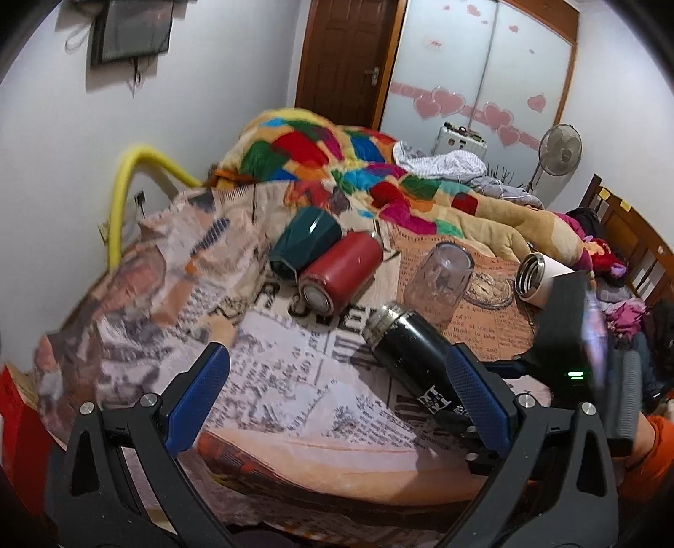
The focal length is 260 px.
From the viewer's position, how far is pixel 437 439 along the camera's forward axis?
206 mm

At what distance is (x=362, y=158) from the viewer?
0.909 metres

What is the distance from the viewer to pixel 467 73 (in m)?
1.405

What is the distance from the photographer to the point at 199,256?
44.1 cm

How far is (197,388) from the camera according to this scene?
80 millimetres

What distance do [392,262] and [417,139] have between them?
1.960 meters

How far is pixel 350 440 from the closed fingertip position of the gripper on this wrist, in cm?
14.1

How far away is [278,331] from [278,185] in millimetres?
438

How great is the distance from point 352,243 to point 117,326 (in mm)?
372

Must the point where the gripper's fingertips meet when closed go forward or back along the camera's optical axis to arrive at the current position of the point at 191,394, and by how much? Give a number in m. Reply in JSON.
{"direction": "back", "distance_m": 0.056}

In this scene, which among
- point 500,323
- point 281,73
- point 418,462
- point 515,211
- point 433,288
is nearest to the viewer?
point 418,462

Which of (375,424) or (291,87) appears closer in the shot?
(375,424)

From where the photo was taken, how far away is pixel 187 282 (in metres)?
0.400

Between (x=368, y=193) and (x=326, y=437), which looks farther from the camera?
(x=368, y=193)

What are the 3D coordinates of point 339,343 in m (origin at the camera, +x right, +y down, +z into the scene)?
(0.002, 0.079, 0.278)

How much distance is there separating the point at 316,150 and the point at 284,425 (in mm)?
721

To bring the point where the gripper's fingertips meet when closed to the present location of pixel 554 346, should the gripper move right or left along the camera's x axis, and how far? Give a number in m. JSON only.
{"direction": "right", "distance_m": 0.102}

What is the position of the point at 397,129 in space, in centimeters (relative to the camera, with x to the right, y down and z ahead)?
(50.3, -118.6, 188.6)

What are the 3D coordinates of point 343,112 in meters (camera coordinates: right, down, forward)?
(0.070, -1.694, 2.395)

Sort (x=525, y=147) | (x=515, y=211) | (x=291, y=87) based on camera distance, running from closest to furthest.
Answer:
(x=515, y=211)
(x=525, y=147)
(x=291, y=87)

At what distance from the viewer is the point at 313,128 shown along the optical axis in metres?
0.787

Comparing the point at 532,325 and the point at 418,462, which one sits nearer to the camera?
the point at 418,462

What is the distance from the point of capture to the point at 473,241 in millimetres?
642

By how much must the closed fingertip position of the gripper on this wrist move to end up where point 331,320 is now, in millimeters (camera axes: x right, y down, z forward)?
(-6, 21, 168)

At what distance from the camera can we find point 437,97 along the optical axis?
162.5cm

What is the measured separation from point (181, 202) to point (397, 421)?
0.682 m

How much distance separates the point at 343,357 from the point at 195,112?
160.6 centimetres
